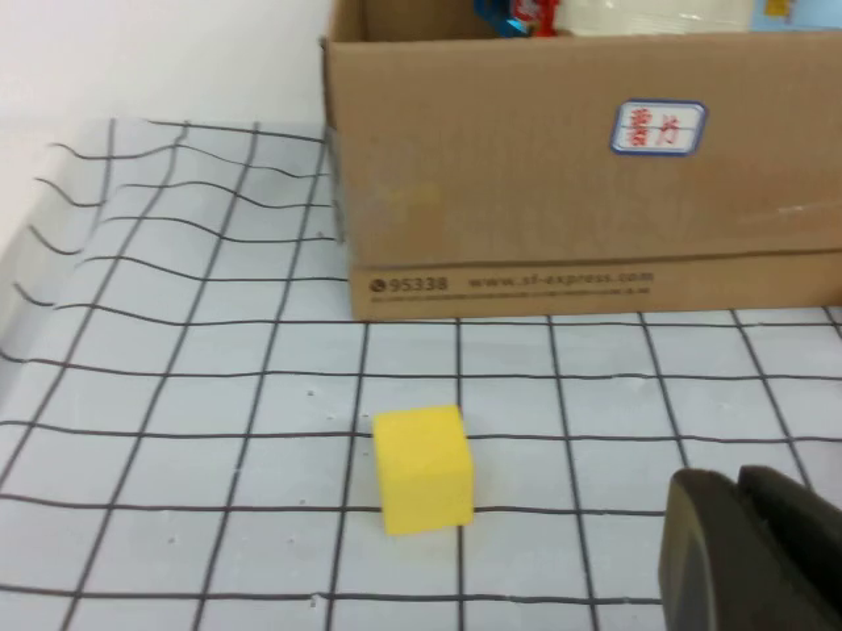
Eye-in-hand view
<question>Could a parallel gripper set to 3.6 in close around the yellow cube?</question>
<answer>Yes</answer>
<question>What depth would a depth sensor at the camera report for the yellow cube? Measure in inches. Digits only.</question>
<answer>12.2</answer>
